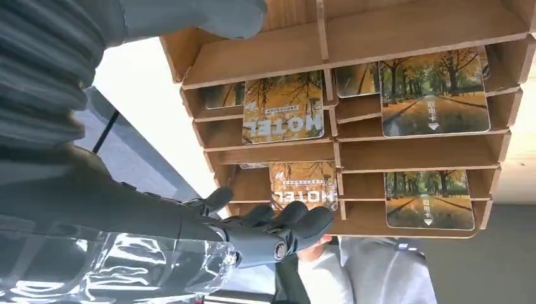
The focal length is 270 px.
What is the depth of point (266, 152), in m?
0.224
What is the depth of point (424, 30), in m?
0.154
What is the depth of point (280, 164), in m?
0.224
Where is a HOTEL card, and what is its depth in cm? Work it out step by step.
Position in the image: (304, 185)
Edge pixels: (271, 186), (335, 185)
Span in pixels = √((335 − 271)² + (186 − 185)²) = 64 px
True span ≈ 5.1 cm
Depth = focal length × true span / span in pixels = 270 × 5.1 / 64 = 21.5 cm
